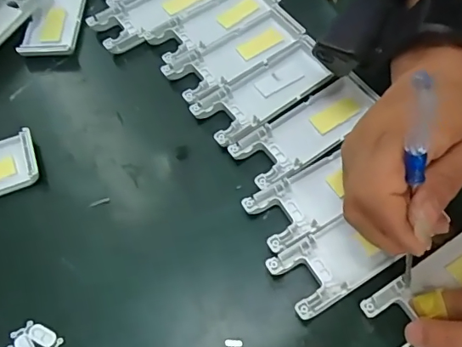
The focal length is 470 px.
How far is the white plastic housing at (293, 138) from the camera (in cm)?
31.5
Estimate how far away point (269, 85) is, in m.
0.331
